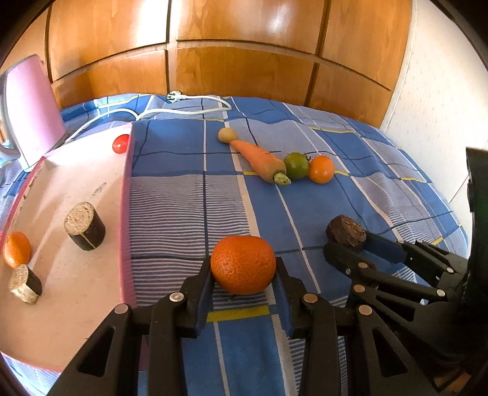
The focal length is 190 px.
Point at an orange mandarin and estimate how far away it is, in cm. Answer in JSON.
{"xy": [243, 264], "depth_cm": 9.6}
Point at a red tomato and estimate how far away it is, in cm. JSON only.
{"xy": [120, 143], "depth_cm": 20.2}
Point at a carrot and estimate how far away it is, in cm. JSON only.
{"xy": [261, 161], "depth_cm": 19.9}
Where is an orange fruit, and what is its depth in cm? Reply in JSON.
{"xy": [320, 169], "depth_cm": 20.6}
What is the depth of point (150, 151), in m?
0.228
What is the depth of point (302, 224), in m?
0.171
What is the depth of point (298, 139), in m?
0.288
